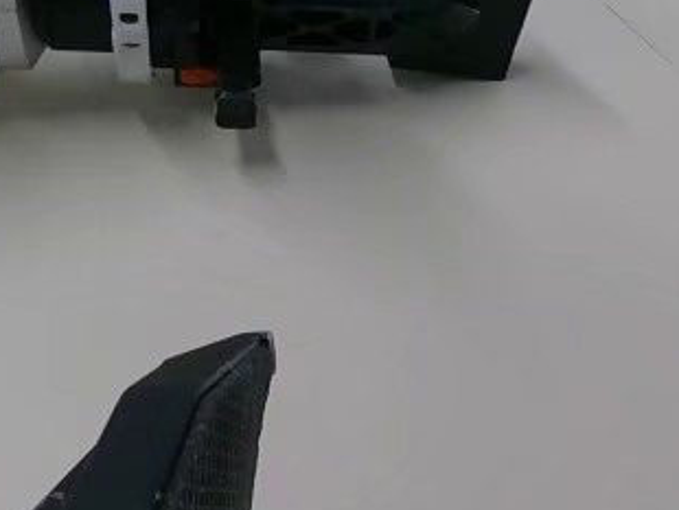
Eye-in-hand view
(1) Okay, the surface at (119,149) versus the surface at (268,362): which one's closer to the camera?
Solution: the surface at (268,362)
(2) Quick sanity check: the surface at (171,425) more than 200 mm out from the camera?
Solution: nope
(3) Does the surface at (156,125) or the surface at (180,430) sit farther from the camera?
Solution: the surface at (156,125)
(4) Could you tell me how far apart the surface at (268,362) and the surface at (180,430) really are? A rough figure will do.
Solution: around 31 mm
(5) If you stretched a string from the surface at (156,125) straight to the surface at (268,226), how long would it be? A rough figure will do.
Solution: around 63 mm
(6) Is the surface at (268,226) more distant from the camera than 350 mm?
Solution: nope
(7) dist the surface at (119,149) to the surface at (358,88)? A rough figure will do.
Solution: around 89 mm
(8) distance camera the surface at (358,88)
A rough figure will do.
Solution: around 323 mm
